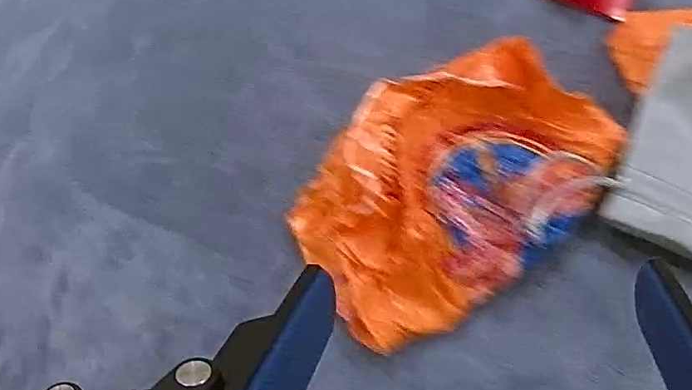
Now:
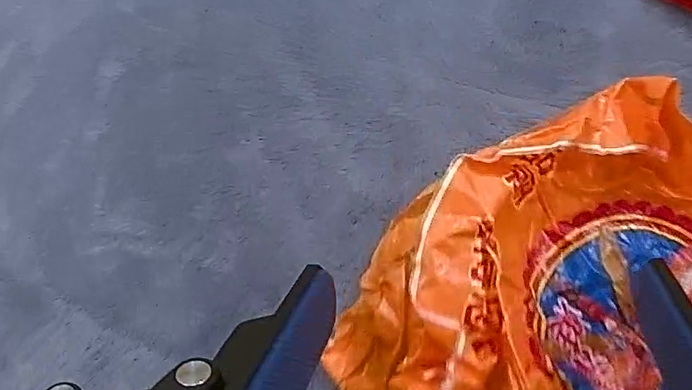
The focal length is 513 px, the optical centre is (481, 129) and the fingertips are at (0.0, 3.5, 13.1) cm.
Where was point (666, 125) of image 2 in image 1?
[525, 70]
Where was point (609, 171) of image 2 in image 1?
[485, 100]
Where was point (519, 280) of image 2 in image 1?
[418, 160]
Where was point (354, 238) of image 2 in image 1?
[316, 148]
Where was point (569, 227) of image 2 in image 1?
[454, 134]
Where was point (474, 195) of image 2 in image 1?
[389, 103]
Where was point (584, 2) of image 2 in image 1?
out of view
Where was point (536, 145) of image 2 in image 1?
[430, 76]
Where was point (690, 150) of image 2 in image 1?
[542, 87]
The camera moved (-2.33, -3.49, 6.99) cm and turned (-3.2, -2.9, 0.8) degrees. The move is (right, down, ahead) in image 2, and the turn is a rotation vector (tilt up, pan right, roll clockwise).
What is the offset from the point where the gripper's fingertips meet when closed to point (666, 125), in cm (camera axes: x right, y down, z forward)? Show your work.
In image 1: (525, 70)
Lens distortion: too large to triangulate
Depth by eye ≈ 13.2 cm
Right of the camera ≈ 5.0 cm
Down from the camera ≈ -0.1 cm
Offset = (right, down, depth) - fingertips = (5.0, -0.1, 13.2) - (0.0, 3.5, 13.1) = (5.0, -3.6, 0.1) cm
Would the fingertips close on that exact spot? no
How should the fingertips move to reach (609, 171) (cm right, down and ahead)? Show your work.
In image 1: (485, 100)
Lens distortion: small
Corrected for the turn = (485, 100) rotated by (3.2, 2.9, -0.8) degrees = (510, 71)
Parallax in y = 71 - 171 = -100 px
Pixels from centre = 71 - 129 = -58 px
Depth = (focal length · move down - pixels from centre · move ahead) / parallax = (513 · (-3.49) - (-58) · 6.99) / (-100) = (-1790.37 - (-405.42)) / (-100) = -1384.95 / (-100) = 13.8 cm
Right of the camera = (x - centre x) · depth / focal length = (609 - 481) · 13.8 / 513 = 3.4 cm
Down from the camera = (y - centre y) · depth / focal length = (171 - 129) · 13.8 / 513 = 1.1 cm
Offset = (right, down, depth) - fingertips = (3.4, 1.1, 13.8) - (0.0, 3.5, 13.1) = (3.4, -2.4, 0.7) cm
Would the fingertips close on that exact spot? no
